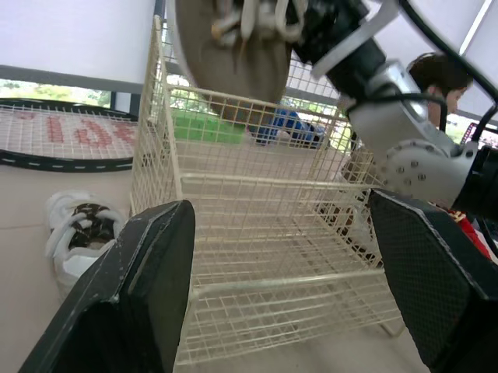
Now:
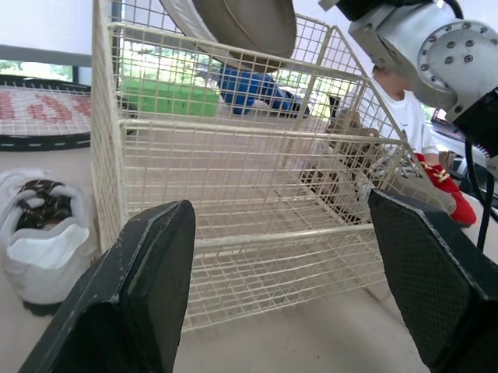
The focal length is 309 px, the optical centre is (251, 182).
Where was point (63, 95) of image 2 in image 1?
[104, 120]
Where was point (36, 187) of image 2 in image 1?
[86, 210]
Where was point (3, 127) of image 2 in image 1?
[54, 149]
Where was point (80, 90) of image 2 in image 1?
[119, 116]
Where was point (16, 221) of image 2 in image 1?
[70, 239]
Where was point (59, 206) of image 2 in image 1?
[103, 227]
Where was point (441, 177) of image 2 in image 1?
[457, 217]
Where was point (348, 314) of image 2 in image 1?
[359, 347]
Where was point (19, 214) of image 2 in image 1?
[72, 233]
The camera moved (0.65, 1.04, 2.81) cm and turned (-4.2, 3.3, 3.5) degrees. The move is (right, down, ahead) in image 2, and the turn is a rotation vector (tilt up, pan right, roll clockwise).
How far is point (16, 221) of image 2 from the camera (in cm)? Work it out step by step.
Match in image 1: (70, 239)
Lens distortion: small
With the camera's turn undone = (70, 239) rotated by (4.2, -3.3, -3.5) degrees = (51, 229)
Shift in x = 51 - 16 = 35 px
Pixels from centre = 51 - 251 = -200 px
Depth = (focal length * move right - pixels from centre * move ahead) / shift = (309 * 0.65 - (-200) * 2.81) / 35 = (200.85 - (-562)) / 35 = 762.85 / 35 = 21.8 cm
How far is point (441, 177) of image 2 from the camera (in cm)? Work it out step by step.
Match in image 1: (457, 217)
Lens distortion: small
With the camera's turn undone = (457, 217) rotated by (4.2, -3.3, -3.5) degrees = (432, 182)
Shift in x = 432 - 441 = -9 px, too small to triangulate
Depth ≈ 49.6 cm
